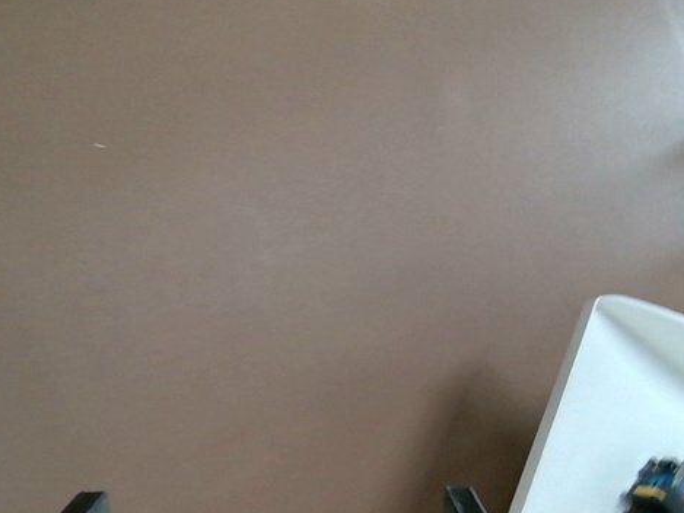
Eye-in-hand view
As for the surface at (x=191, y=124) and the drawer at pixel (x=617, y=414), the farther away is the surface at (x=191, y=124).
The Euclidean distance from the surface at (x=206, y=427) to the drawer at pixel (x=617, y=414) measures 31.0 cm.
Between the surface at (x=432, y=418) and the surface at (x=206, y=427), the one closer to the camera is the surface at (x=206, y=427).
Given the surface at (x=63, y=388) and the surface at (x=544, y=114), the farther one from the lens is the surface at (x=544, y=114).
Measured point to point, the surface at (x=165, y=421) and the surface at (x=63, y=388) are 7.8 cm apart.
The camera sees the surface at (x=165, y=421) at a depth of 42.2 cm.
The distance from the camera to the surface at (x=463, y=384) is 53.8 cm.
